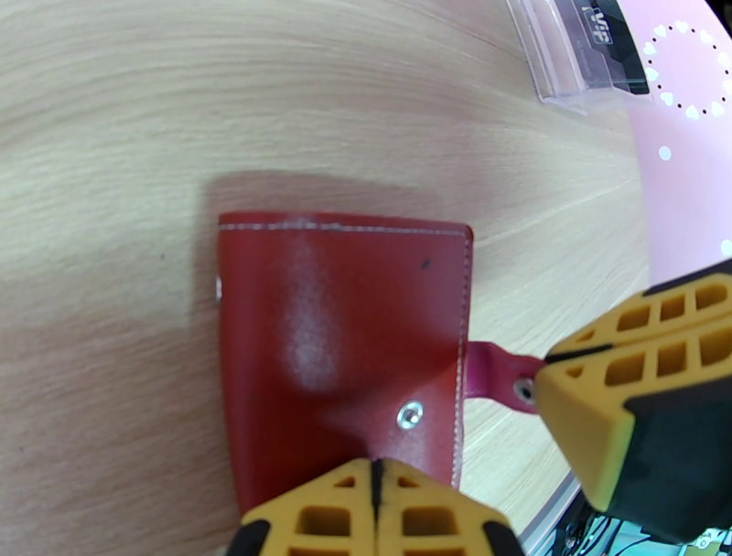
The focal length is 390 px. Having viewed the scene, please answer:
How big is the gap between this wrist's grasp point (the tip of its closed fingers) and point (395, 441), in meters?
0.012

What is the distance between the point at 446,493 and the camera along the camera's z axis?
0.072 metres

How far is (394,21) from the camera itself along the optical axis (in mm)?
116

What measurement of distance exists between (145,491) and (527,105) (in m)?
0.229

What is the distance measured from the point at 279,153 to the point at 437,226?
45 mm

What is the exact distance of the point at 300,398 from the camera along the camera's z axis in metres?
0.083

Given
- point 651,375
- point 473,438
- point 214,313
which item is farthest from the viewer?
point 473,438

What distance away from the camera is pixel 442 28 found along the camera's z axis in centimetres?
13.3

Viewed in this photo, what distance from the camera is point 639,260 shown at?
37.0 cm

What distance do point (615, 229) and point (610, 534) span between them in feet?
1.824

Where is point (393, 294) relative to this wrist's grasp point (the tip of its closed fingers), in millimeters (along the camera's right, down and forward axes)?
(4, -46, 4)

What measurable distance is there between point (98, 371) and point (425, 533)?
8.0 centimetres

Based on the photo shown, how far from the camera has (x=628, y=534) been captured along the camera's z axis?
0.453 m

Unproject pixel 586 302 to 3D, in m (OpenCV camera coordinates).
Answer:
(0.148, 0.011, 0.230)

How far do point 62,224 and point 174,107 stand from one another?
1.45 inches

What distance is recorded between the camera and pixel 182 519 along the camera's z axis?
2.92 inches

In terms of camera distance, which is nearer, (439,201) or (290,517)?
(290,517)

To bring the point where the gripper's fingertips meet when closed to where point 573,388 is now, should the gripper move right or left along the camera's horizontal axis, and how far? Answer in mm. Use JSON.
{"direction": "right", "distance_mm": 44}

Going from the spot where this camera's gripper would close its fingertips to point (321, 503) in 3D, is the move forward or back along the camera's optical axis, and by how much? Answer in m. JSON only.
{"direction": "back", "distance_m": 0.021}

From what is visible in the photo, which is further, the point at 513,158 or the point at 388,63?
the point at 513,158

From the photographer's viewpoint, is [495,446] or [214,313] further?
[495,446]

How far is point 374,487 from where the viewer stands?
75 mm

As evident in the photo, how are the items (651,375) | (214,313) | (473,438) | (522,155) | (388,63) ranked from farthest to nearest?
(522,155) > (473,438) > (388,63) > (214,313) > (651,375)

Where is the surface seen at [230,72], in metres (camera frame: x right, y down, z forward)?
(-0.035, -0.054, 0.081)

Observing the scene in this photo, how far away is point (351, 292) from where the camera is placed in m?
0.087

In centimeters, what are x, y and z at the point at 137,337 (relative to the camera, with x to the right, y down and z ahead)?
(-5.0, 1.1, 7.1)

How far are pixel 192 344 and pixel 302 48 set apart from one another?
0.085 meters
